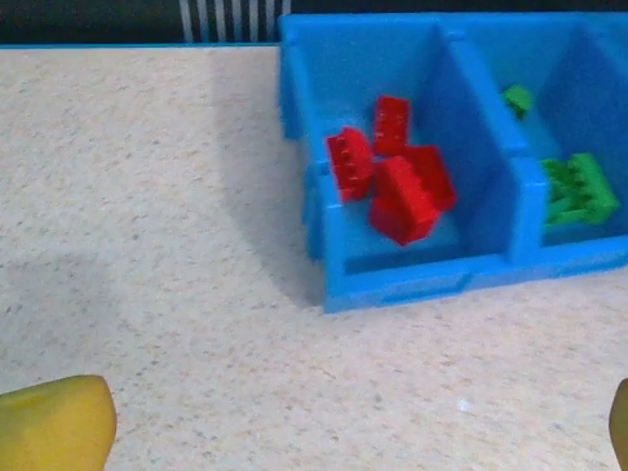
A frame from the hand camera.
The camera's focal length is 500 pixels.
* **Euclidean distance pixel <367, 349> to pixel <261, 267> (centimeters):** 11
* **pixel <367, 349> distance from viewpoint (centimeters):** 39
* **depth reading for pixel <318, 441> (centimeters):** 35
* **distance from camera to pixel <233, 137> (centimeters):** 49
